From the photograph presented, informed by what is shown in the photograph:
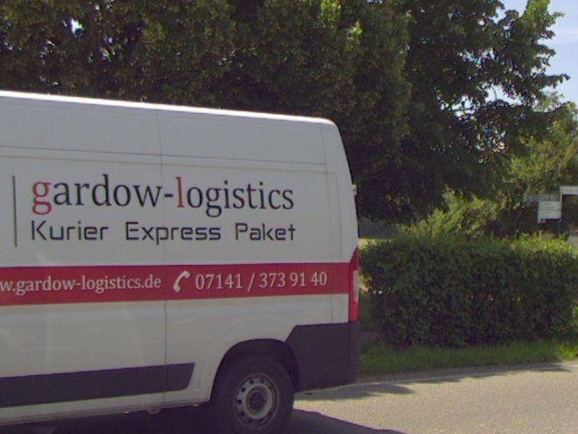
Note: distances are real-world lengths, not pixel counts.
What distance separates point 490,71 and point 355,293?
54.8 ft

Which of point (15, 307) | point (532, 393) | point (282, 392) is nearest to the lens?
point (15, 307)

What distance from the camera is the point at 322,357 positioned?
21.9 ft

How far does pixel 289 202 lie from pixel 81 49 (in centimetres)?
669

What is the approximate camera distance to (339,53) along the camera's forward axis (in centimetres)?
1242

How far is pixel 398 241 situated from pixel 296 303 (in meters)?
1.14

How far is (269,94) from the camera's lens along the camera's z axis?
14.4 meters

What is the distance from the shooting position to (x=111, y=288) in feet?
19.2

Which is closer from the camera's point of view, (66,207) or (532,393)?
(66,207)

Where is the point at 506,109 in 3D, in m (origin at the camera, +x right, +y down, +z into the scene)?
(5.97, -2.84, 24.43)

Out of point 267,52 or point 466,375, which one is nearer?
point 466,375

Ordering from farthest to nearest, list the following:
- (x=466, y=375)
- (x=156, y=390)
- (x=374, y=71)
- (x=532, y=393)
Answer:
(x=374, y=71) > (x=466, y=375) > (x=532, y=393) > (x=156, y=390)

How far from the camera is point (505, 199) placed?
3295 centimetres

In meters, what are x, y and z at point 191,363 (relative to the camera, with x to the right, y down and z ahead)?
(-0.71, 1.01, 6.11)

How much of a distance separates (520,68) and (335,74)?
473 inches

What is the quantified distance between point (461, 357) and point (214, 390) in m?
6.40

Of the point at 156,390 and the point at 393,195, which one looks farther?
the point at 393,195

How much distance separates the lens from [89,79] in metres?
11.4

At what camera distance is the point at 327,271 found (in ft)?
22.4

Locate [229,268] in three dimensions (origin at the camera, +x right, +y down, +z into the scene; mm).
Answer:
(-449, 364, 6345)

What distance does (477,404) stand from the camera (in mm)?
8282

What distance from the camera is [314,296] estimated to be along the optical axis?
6.79 meters

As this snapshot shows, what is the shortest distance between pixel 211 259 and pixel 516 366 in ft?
20.3
